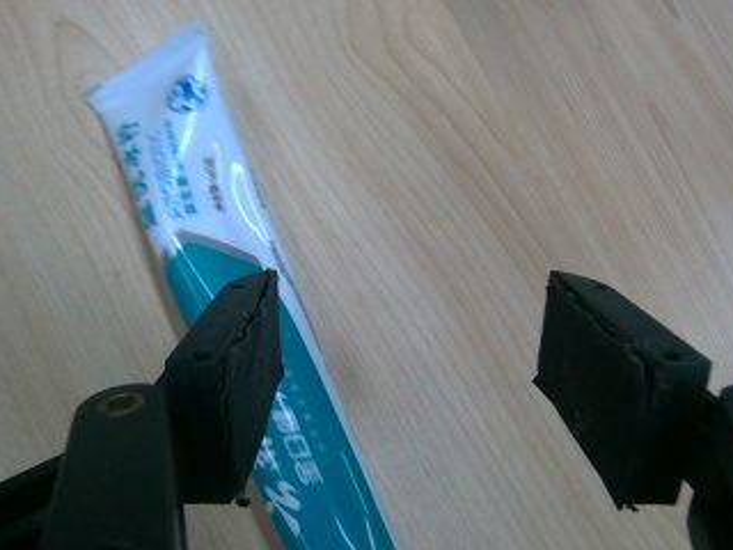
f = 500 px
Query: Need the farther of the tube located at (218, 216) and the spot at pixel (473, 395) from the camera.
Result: The spot at pixel (473, 395).
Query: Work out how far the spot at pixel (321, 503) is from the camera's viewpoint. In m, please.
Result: Roughly 0.139 m.
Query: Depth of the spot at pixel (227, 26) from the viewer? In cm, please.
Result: Roughly 18.8 cm.
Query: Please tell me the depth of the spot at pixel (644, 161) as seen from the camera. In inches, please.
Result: Roughly 9.2 in.
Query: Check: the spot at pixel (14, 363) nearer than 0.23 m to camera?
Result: Yes.
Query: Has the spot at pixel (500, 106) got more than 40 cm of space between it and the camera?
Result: No.
